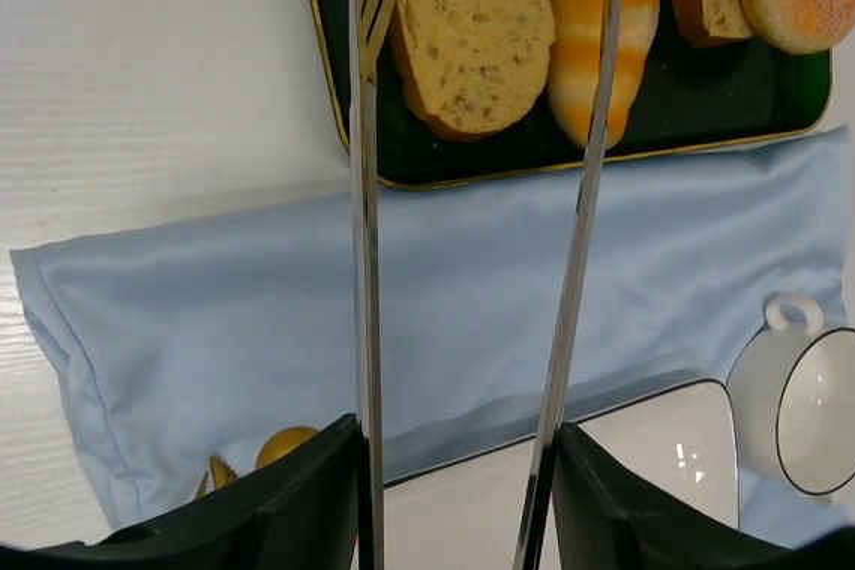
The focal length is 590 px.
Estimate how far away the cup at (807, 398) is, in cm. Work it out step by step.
Actual size ≈ 10.2 cm
Endpoints: (770, 475), (843, 327)
Apparent size = √((843 − 770)² + (475 − 327)²) = 165 px
Distance from the camera = focal length × actual size ÷ apparent size = 590 × 10.2 ÷ 165 = 36.5 cm
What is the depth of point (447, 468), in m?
0.280
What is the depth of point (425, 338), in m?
0.291
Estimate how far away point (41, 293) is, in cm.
20.7
